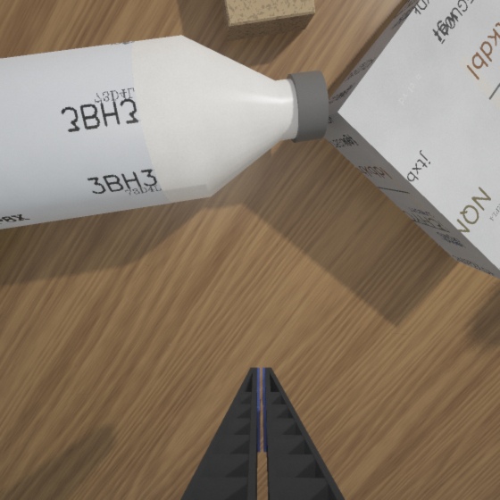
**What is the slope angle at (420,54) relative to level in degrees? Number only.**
14

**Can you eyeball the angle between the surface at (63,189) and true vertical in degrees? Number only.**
54

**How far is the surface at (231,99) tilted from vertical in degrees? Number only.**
59

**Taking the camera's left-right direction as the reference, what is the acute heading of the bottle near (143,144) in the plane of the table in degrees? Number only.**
8

